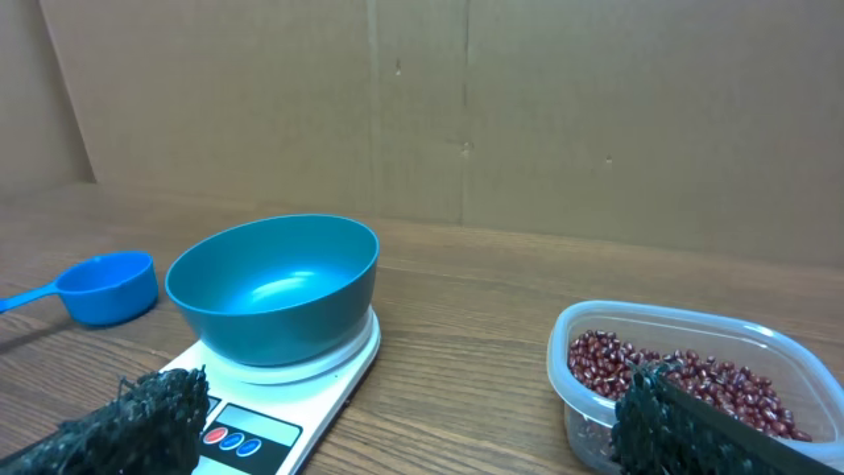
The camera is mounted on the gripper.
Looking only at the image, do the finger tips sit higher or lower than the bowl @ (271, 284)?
Lower
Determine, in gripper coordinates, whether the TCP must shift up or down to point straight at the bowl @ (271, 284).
Down
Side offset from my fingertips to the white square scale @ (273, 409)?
10.5 cm to the left
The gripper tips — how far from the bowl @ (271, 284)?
About 35.7 cm
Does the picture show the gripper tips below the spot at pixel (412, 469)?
No
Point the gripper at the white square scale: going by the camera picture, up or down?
Down
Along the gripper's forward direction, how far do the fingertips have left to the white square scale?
About 15.4 cm
